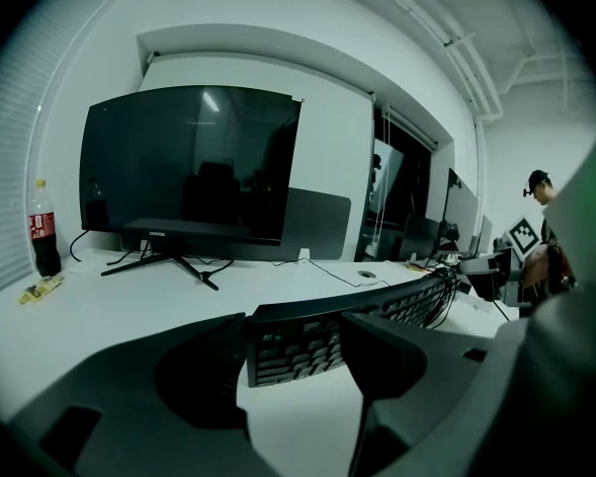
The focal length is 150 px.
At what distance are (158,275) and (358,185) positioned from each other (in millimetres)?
936

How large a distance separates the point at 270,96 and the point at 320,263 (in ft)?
1.778

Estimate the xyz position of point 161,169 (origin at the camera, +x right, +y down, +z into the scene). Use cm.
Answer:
(-31.3, -15.8, 26.1)

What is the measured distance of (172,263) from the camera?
378 millimetres

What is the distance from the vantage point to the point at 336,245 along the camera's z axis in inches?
22.57

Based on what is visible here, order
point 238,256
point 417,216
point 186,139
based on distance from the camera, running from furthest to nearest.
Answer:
point 417,216 > point 238,256 > point 186,139

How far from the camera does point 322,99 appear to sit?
0.633 metres

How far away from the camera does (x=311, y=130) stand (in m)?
0.655

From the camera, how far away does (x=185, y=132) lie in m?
0.252

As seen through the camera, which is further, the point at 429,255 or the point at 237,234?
the point at 429,255

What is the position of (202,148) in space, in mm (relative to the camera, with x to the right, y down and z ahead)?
(-209, -200, 275)

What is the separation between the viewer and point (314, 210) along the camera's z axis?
1.677 feet

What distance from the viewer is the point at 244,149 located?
299 millimetres

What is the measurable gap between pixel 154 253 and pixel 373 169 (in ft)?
4.158

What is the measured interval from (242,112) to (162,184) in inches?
9.71

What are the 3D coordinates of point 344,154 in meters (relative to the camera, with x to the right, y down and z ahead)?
(0.248, -0.444, 0.734)

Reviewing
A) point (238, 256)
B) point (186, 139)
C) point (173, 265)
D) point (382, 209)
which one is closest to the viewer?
point (186, 139)

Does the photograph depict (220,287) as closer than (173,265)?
Yes

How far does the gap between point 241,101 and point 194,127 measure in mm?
119

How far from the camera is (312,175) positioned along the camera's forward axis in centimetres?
70.8

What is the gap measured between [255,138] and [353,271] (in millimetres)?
511

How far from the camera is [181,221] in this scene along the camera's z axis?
1.010ft

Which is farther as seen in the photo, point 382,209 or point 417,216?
point 382,209
